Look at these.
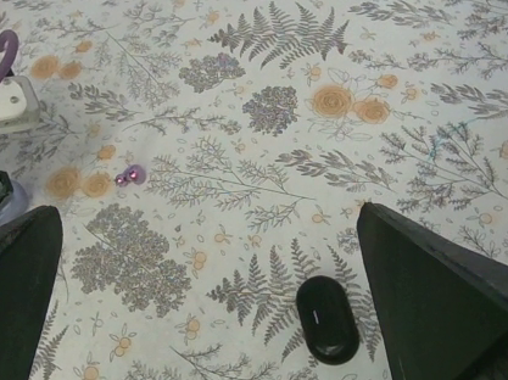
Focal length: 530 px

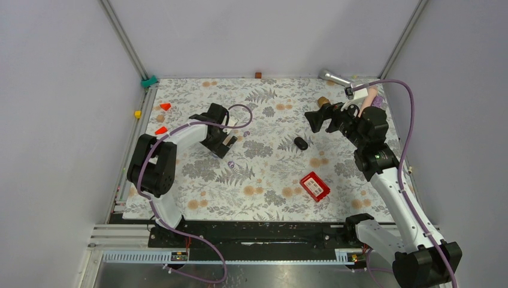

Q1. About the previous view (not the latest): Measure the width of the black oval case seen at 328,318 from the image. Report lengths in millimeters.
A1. 40

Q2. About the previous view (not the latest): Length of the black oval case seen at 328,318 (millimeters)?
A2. 66

